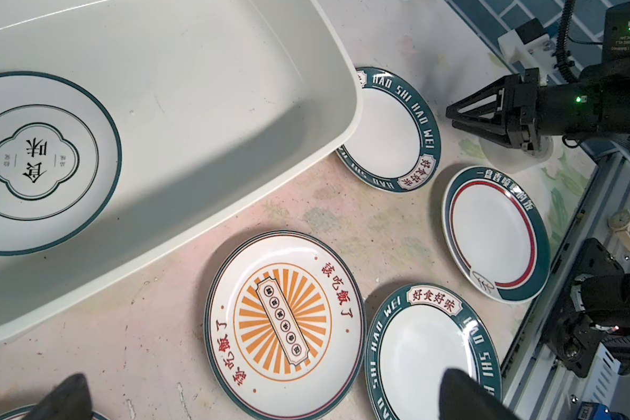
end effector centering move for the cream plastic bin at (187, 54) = left 9 centimetres; up 2 centimetres
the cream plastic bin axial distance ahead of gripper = 41 centimetres
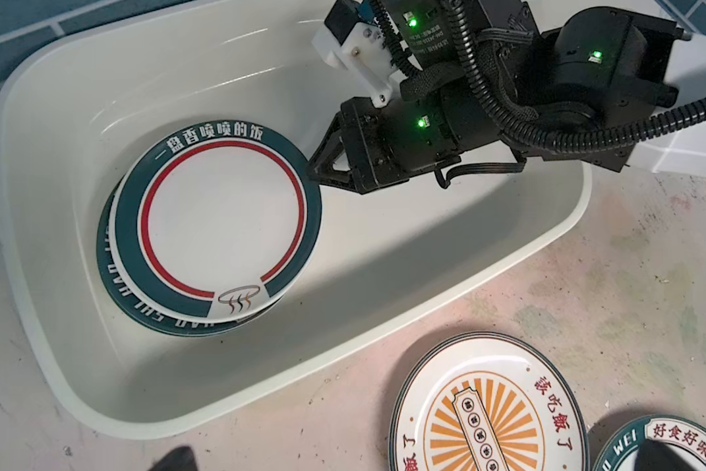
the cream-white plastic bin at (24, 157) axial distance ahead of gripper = 27 centimetres
